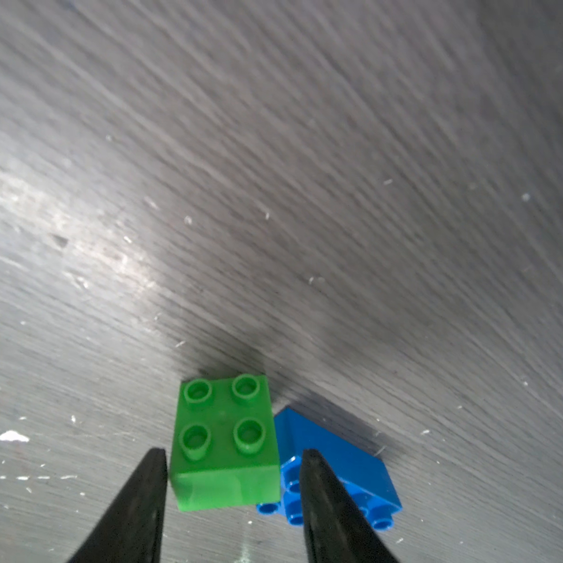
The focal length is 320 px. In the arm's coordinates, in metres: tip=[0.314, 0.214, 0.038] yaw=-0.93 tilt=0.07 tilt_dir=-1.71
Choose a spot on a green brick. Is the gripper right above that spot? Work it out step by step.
Green brick: pixel (224, 472)
Spot straight below the gripper: (246, 463)
Gap right in the picture ≈ -0.006 m
Gap up in the picture ≈ 0.006 m, after correcting for the viewing angle (in raw pixels, the point is below the landing spot)
Picture right, in the arm's axes = (cos(yaw), sin(yaw)) = (cos(-0.93), sin(-0.93)) = (0.598, -0.802)
Picture up, in the arm's axes = (-sin(yaw), cos(yaw)) = (0.802, 0.598)
Move = gap right * picture right + gap up * picture up = -0.006 * (0.598, -0.802) + 0.006 * (0.802, 0.598) = (0.001, 0.008) m
Goal = tip + move = (0.314, 0.214) + (0.001, 0.008) = (0.315, 0.222) m
Distance to move = sqrt(0.001^2 + 0.008^2) = 0.008 m
Lined up (within 0.02 m)? 0.008 < 0.02, so yes
